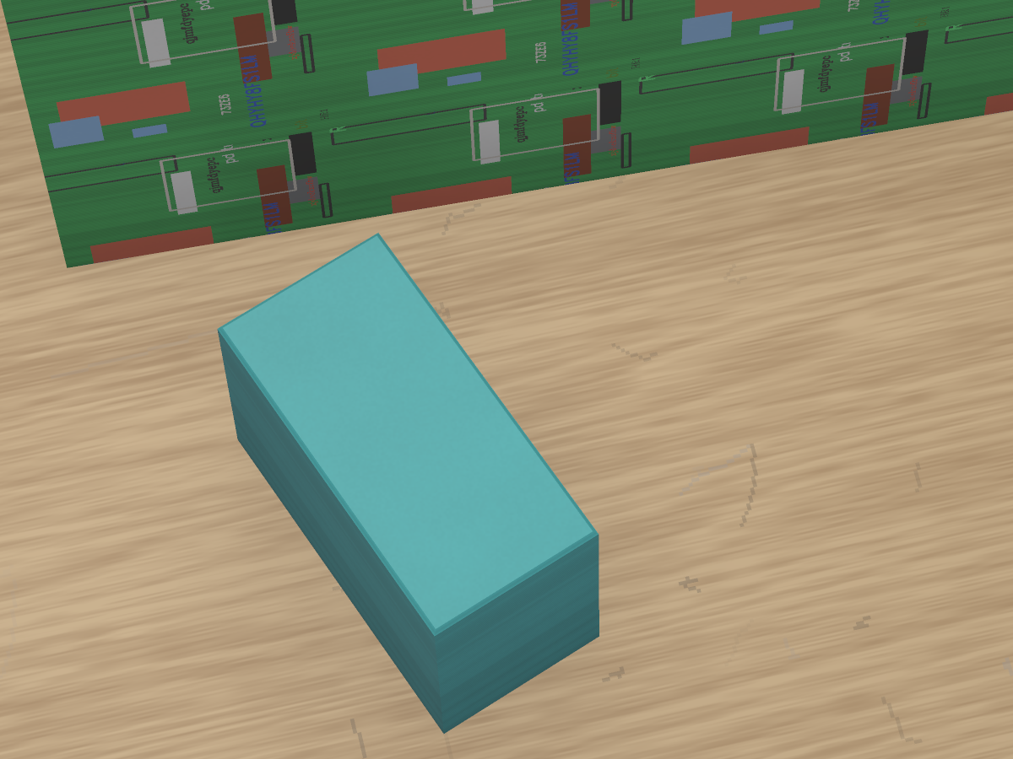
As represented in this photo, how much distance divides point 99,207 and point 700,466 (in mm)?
130

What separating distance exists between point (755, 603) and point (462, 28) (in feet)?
0.418

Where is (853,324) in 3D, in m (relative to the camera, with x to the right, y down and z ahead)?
(0.070, -0.011, 0.911)

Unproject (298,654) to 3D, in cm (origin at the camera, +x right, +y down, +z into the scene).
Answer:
(-4.1, 5.4, 88.3)

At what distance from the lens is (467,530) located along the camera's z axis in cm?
83.6

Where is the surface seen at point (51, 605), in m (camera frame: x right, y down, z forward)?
(-0.089, 0.044, 0.889)

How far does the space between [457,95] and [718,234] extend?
0.230ft

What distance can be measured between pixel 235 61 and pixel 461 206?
0.279 feet

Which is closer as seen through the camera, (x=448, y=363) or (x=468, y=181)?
(x=448, y=363)

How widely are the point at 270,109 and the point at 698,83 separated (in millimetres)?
86

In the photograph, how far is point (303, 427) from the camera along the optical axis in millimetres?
845

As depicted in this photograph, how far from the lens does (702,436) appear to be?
35.47 inches

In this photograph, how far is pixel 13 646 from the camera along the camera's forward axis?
2.905ft

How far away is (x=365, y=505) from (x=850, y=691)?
10.7 cm

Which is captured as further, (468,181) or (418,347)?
(468,181)

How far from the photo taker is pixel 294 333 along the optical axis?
0.853 metres

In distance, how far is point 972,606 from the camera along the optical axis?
88.5 cm

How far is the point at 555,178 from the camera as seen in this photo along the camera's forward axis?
0.920 m

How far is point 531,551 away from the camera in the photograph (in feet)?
2.735

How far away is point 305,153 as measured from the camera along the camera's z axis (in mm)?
892

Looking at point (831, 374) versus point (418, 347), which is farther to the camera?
point (831, 374)
